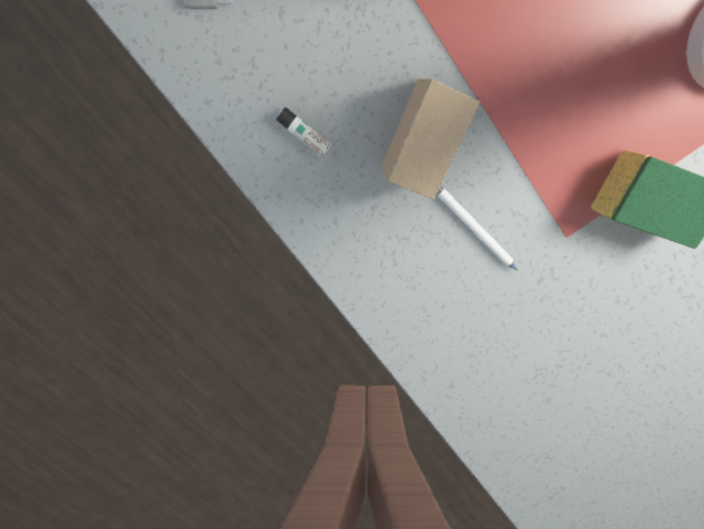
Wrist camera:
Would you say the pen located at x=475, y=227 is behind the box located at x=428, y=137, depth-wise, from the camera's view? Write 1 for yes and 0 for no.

1

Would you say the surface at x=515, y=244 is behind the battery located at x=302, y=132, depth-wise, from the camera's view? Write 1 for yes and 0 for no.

1

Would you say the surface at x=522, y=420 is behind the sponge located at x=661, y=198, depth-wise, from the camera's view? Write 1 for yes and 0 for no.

1

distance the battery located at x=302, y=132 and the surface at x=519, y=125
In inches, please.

7.8 inches

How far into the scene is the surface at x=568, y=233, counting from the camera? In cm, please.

41.3 centimeters

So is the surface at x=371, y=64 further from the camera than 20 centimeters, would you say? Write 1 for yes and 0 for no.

1

